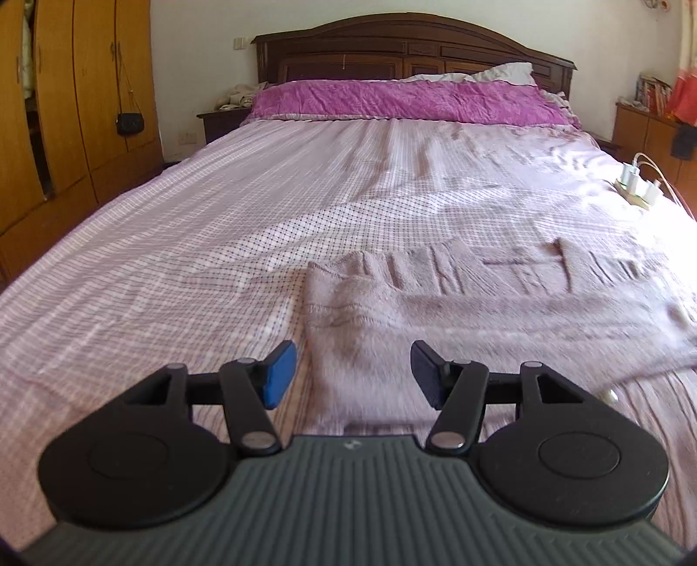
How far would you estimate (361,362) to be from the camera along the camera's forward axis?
214mm

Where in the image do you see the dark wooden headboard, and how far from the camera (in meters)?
[410, 48], 1.646 meters

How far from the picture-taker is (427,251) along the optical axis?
1.162 feet

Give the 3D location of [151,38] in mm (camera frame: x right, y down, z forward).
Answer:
(-1540, -1754, 1631)

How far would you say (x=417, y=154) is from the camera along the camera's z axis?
0.774 meters

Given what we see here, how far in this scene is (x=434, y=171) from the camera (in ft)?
2.046

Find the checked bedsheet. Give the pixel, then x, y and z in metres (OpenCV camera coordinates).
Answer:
[196, 227], at (-0.231, -0.062, 0.435)

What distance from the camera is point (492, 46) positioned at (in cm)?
156.8

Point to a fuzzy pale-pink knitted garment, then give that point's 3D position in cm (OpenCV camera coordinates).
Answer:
(458, 301), at (9.5, 2.9, 28.6)

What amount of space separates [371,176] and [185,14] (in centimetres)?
227.3

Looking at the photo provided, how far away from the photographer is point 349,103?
131.7 centimetres

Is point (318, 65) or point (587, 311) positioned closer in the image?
point (587, 311)

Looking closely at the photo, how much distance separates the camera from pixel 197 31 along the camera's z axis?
1.640 m

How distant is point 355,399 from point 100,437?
163 mm

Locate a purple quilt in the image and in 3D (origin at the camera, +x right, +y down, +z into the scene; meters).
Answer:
(410, 102), at (0.254, -0.752, 1.320)

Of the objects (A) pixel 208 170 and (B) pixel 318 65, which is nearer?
(A) pixel 208 170

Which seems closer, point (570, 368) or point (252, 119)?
point (570, 368)

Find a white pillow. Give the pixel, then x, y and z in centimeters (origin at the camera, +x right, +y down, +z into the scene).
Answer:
[505,72], at (91.6, -118.6, 153.7)

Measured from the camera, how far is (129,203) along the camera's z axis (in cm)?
51.5

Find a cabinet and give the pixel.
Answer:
(649, 131)

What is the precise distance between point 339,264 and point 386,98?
4.145 feet

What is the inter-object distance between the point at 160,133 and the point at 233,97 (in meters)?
0.853

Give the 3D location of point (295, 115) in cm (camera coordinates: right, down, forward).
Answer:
(-26.0, -67.9, 130.9)
